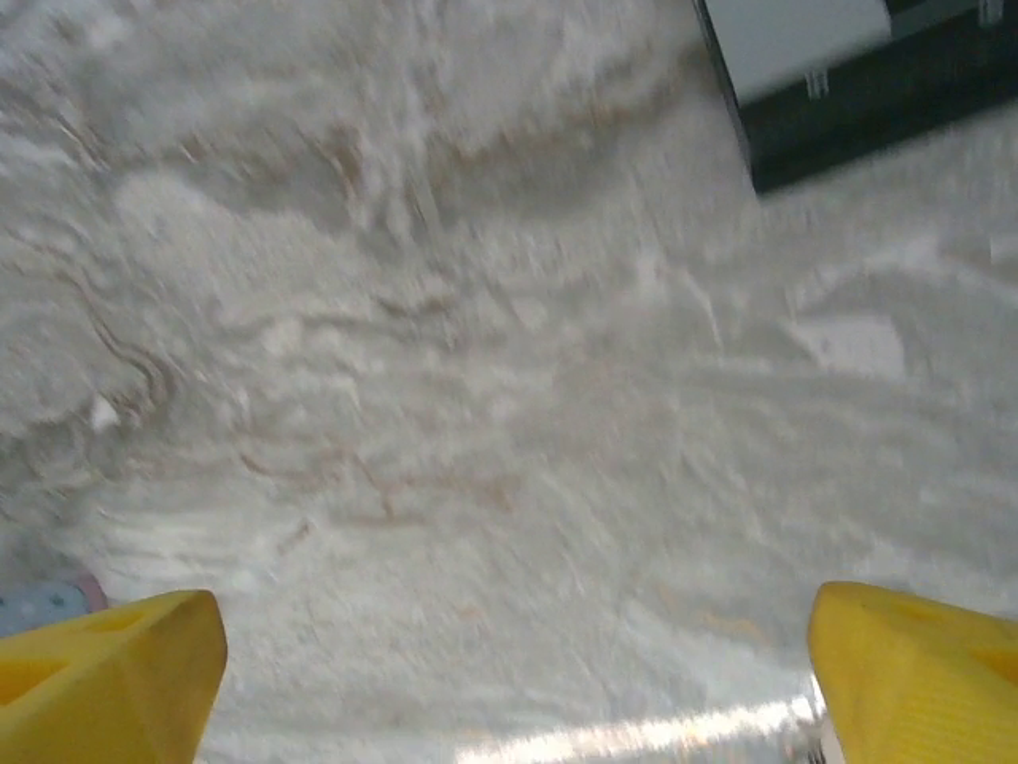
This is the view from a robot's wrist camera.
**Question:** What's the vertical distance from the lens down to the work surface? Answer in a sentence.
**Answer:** The camera is at 22.2 centimetres.

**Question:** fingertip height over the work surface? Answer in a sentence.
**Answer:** I'd estimate 13.4 centimetres.

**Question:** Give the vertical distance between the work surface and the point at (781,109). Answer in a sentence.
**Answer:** Its height is 4.0 centimetres.

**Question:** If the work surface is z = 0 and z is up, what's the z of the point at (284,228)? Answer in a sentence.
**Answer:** It's 0.0 centimetres up.

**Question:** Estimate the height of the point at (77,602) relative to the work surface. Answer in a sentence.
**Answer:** Its height is 1.5 centimetres.

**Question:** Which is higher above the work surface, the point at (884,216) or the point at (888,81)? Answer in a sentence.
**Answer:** The point at (888,81) is higher.

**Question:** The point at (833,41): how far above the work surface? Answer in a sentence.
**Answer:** It's 4.1 centimetres up.

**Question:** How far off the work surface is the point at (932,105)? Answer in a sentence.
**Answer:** It's 2.1 centimetres up.

